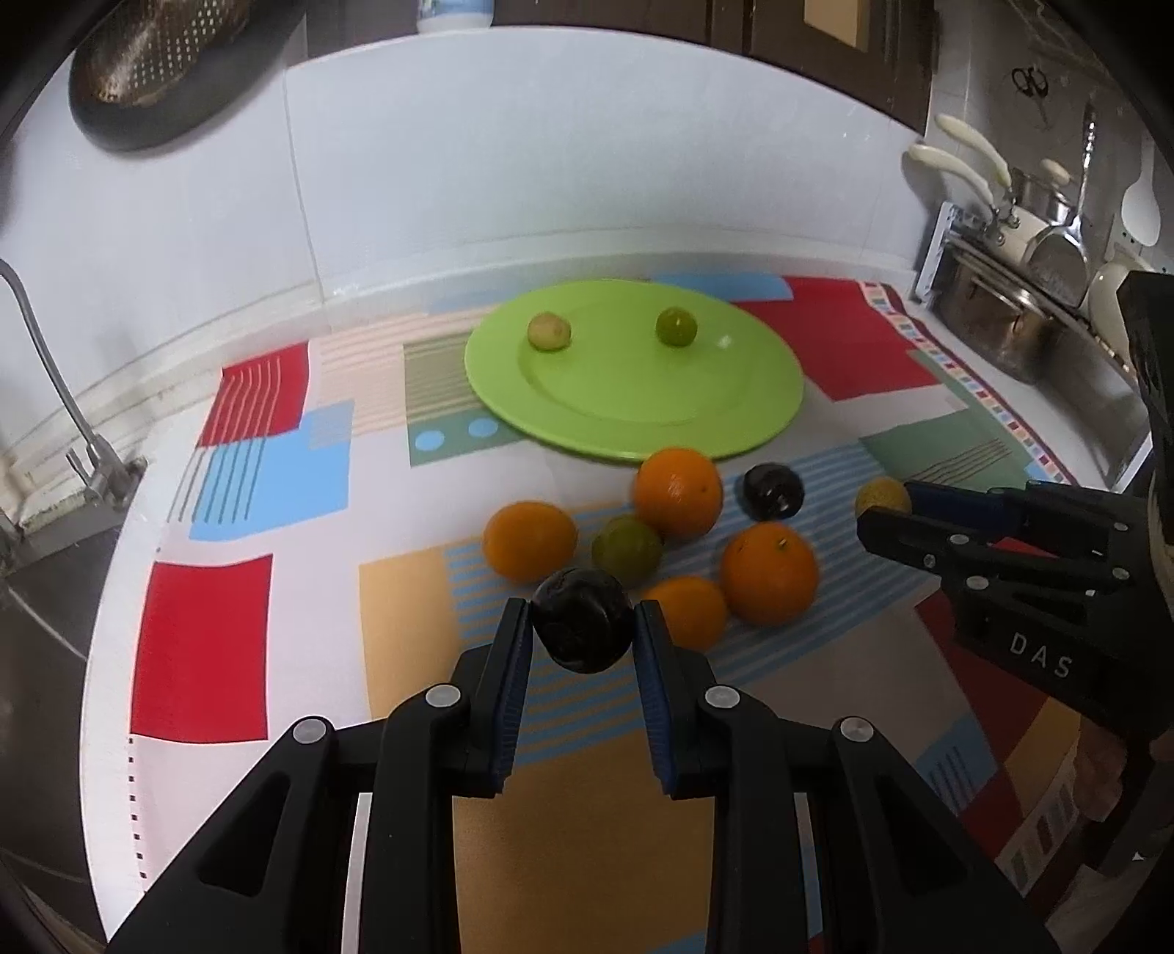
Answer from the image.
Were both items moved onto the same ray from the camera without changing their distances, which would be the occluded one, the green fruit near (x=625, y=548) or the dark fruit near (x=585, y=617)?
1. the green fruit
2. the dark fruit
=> 1
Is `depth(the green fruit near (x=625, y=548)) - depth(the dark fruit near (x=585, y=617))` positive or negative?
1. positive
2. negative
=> 1
